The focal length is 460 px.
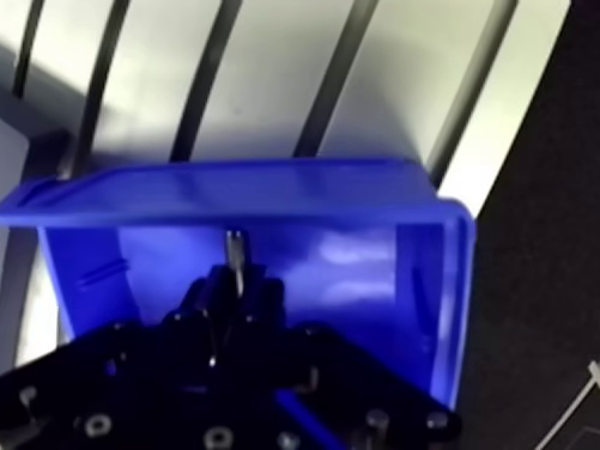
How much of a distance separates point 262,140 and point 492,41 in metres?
0.102

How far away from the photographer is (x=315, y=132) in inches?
7.22

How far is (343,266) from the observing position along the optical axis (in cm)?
19.4

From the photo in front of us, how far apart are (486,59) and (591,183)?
108.8 cm

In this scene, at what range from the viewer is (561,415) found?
1.276 metres

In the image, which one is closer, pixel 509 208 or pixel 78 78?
pixel 78 78

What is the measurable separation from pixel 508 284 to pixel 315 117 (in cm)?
113.0

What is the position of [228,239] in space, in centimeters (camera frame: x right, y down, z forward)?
(-2.6, 0.5, 16.8)

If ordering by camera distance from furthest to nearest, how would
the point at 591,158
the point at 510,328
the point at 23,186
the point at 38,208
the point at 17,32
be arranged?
the point at 510,328 > the point at 591,158 > the point at 17,32 > the point at 23,186 > the point at 38,208

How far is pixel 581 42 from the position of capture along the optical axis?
0.894m

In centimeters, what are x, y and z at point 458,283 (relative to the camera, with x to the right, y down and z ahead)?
(4.1, 1.5, 11.4)

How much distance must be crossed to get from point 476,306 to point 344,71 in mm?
1146

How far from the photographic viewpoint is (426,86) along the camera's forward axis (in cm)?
16.7

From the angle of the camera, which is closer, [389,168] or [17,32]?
[389,168]

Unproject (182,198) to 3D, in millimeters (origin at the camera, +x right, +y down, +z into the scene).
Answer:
(-35, -8, 133)

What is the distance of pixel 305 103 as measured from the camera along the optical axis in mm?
176

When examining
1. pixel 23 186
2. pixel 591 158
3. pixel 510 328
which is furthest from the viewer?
pixel 510 328

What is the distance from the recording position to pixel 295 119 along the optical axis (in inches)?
7.05

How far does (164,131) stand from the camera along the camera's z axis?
0.619ft

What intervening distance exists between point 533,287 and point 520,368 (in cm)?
28.2

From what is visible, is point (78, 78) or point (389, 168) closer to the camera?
point (389, 168)

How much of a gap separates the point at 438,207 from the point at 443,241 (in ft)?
0.036

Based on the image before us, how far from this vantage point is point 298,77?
17.3cm
